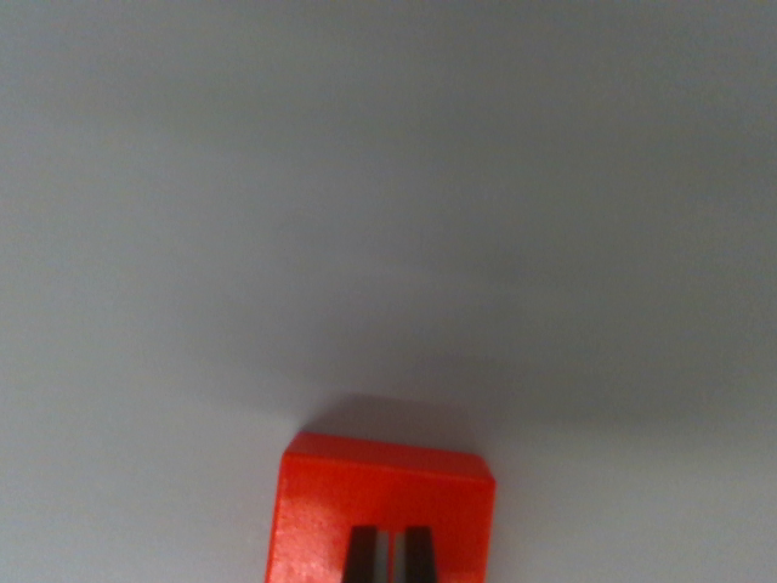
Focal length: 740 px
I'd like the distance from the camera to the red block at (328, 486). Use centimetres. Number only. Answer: 14.8
